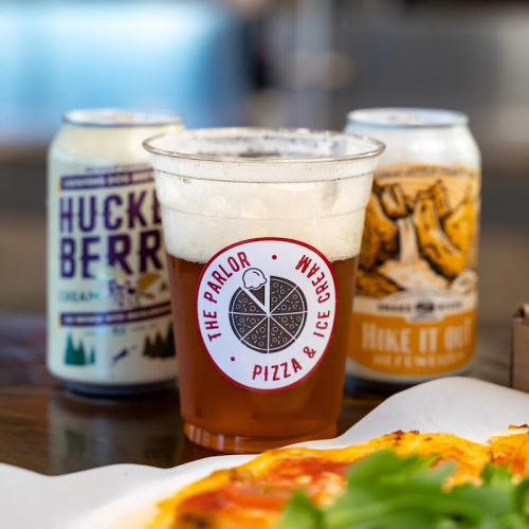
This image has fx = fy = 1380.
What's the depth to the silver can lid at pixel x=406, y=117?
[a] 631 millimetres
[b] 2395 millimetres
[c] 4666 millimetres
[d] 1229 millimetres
a
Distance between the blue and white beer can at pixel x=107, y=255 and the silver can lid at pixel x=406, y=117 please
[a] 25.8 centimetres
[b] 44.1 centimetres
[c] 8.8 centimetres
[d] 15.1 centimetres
d
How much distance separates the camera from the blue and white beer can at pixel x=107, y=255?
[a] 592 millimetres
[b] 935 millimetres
a
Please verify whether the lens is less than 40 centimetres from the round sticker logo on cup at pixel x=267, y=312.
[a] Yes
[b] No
b
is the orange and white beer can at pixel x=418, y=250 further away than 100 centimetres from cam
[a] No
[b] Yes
a
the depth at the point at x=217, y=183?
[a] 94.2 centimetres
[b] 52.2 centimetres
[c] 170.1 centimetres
b
